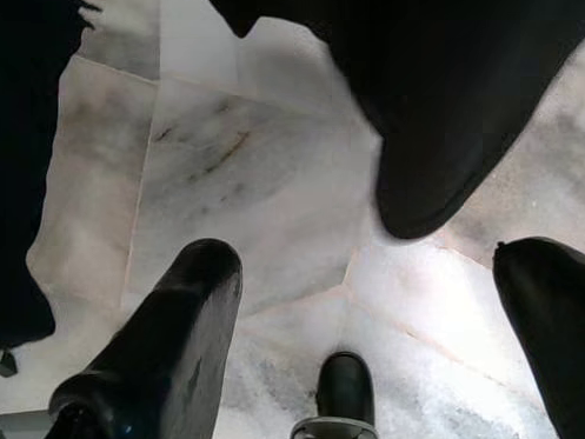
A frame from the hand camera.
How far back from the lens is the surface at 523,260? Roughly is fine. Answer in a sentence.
The distance between the camera and the surface at 523,260 comes out to 4 in.

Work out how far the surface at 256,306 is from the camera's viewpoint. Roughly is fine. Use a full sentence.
In this image, the depth of the surface at 256,306 is roughly 25 in.

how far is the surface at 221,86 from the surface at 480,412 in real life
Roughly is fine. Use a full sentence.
In the real scene, the surface at 480,412 and the surface at 221,86 are separated by 22 in, point to point.

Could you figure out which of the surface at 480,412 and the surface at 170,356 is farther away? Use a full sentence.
Of the surface at 480,412 and the surface at 170,356, the one sitting further away is the surface at 480,412.

